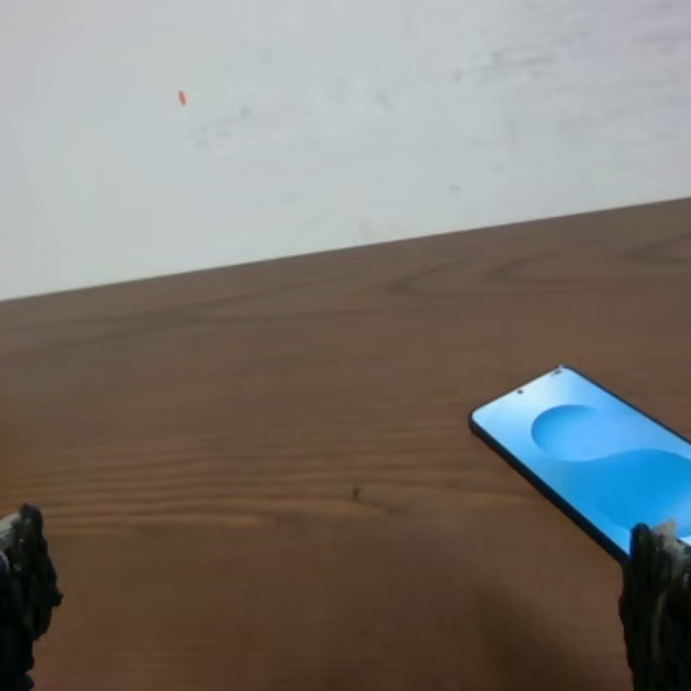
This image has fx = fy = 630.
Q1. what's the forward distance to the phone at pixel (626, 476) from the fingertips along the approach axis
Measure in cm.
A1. 16.8 cm in the pointing direction.

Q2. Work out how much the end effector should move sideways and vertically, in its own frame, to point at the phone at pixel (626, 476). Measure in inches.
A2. It's 5.3 in right and 4.5 in down in the gripper's frame.

